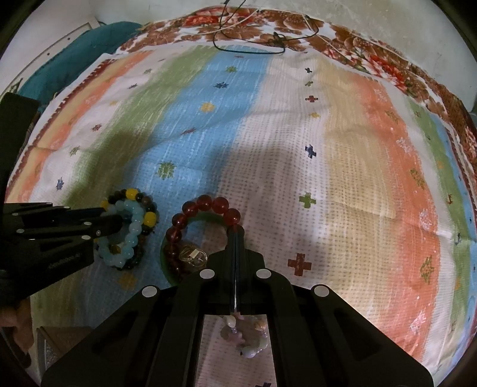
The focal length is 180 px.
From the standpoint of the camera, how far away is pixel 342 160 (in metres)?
0.180

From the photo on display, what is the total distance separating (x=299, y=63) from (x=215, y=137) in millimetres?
274

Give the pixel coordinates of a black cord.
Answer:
(247, 45)

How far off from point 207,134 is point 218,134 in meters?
0.013

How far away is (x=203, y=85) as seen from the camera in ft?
0.840

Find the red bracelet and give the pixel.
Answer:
[205,208]

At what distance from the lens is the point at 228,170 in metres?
0.173

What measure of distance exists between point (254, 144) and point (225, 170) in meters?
0.043

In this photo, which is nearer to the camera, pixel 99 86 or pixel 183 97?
pixel 183 97

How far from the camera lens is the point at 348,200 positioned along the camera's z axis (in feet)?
0.517

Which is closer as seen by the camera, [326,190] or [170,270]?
[170,270]

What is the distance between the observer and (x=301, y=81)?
260 millimetres

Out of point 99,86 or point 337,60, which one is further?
point 337,60

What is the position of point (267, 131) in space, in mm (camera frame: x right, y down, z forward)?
(32, -70, 192)

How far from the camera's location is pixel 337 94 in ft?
0.813

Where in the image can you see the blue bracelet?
(131, 235)

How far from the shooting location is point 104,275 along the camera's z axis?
5.12 inches

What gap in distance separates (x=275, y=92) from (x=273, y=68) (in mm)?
91

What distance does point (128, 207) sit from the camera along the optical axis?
0.154 m

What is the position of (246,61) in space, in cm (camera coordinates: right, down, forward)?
(1.6, -26.4, 29.4)
